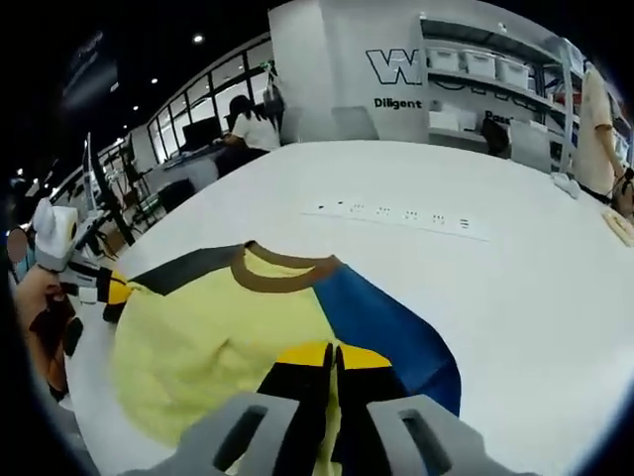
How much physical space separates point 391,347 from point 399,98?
247.4 cm

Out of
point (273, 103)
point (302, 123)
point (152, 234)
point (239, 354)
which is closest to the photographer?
point (239, 354)

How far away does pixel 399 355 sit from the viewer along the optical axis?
5.40 inches

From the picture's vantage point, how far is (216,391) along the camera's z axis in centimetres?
12.1

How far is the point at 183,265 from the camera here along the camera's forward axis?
0.835 feet

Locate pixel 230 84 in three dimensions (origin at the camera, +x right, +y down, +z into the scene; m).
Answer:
(-1.799, -2.997, 2.614)

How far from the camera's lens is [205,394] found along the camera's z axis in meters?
0.117

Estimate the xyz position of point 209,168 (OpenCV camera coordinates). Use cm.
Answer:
(-116.3, -78.9, 168.9)

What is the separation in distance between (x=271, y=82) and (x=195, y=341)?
257.6cm

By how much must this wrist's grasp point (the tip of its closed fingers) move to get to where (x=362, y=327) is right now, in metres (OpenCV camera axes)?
(0.016, 0.009, 0.034)

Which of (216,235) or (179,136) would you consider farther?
(179,136)

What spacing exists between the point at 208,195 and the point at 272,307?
48.3 cm

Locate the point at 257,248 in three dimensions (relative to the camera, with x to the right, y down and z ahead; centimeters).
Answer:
(-9.5, -0.1, 26.6)

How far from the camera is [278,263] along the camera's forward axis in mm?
240

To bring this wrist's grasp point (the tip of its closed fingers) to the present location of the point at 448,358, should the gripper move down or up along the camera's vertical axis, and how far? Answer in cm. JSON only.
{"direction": "down", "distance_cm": 2.7}

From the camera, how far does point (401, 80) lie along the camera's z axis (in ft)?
5.304

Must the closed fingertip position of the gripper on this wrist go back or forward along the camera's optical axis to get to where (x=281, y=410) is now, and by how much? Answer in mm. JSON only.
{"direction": "back", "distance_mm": 77}

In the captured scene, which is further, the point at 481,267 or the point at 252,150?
the point at 252,150

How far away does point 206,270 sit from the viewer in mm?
241

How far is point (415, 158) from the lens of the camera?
0.526 metres

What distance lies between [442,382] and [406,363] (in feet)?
0.107

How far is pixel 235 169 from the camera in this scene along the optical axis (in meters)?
1.712

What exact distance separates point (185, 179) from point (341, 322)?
2.490 meters

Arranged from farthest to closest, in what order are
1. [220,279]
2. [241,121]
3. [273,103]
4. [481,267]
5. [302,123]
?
[273,103]
[302,123]
[241,121]
[220,279]
[481,267]

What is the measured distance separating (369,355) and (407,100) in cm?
249.4

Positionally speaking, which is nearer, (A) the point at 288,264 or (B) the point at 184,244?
(A) the point at 288,264

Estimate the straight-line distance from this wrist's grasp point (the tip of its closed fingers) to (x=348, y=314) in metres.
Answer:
0.045
